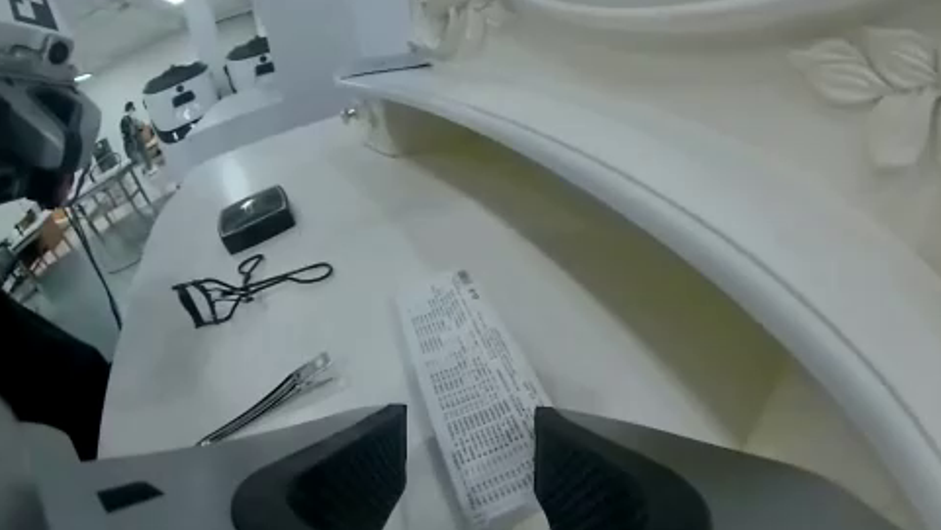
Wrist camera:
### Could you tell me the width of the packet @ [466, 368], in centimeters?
Maybe 5 cm.

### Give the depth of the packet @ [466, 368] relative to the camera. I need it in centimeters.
13 cm.

